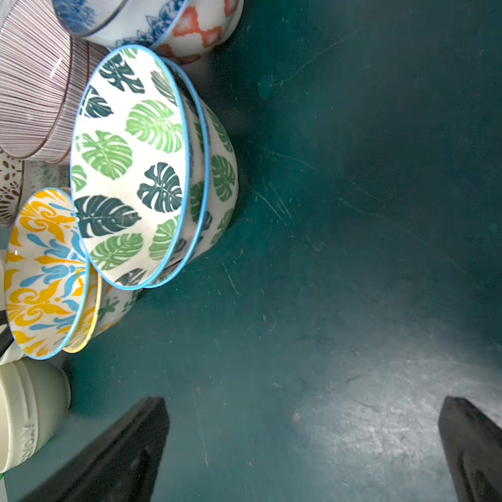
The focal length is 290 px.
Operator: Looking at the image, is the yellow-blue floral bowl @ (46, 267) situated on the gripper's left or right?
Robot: Left
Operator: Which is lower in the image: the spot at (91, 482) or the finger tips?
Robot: The spot at (91, 482)
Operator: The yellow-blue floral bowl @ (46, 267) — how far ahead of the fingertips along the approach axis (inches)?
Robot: 6.6 inches
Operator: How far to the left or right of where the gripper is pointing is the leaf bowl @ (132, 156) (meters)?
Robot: Left: 0.120 meters
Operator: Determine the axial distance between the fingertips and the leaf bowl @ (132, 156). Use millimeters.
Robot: 159 millimeters
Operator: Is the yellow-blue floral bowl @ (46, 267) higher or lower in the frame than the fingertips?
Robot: Higher
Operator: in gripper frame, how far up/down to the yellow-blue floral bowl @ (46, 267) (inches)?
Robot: Down: 1.6 inches
